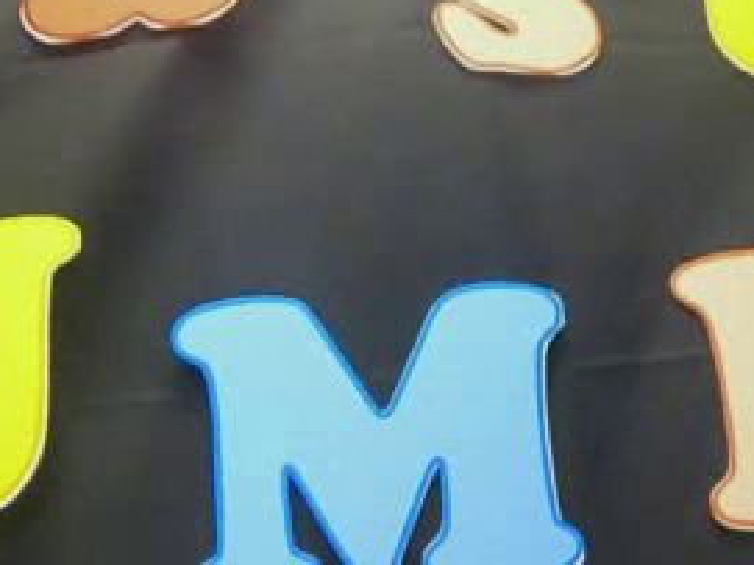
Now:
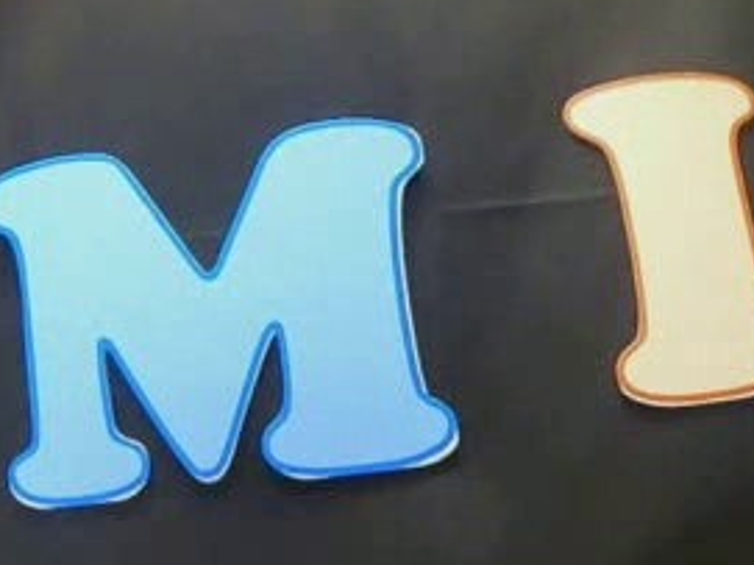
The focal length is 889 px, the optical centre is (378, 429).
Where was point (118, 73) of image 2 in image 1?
[296, 219]
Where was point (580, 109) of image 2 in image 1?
[683, 279]
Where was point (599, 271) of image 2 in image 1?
[697, 417]
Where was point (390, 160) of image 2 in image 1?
[538, 320]
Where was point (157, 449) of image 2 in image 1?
[330, 563]
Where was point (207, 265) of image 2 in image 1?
[381, 405]
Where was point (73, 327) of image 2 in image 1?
[261, 453]
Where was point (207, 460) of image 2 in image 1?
out of view
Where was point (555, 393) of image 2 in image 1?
[658, 518]
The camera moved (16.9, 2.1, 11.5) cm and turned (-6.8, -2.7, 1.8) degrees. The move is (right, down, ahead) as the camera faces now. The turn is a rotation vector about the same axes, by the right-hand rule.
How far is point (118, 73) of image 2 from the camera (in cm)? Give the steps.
Match in image 1: (296, 219)
Lens distortion: too large to triangulate
Estimated depth ≈ 64.9 cm
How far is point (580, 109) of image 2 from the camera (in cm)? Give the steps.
Match in image 1: (683, 279)
Lens distortion: too large to triangulate
Estimated depth ≈ 67.2 cm
